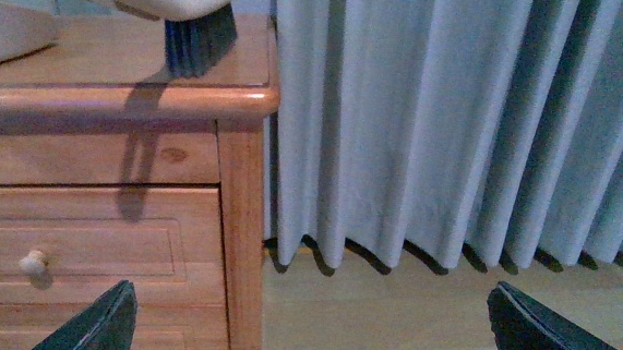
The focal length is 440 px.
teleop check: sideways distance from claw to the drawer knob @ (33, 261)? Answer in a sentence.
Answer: I need to move sideways to line up with the drawer knob @ (33, 261), and the move is 9.9 in left.
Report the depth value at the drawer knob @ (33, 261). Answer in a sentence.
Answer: The image puts the drawer knob @ (33, 261) at a depth of 17.0 in.
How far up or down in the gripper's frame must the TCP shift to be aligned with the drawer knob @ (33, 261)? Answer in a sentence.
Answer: The up/down offset of the drawer knob @ (33, 261) from the tool axis, in the end effector's frame, is 7.9 in down.
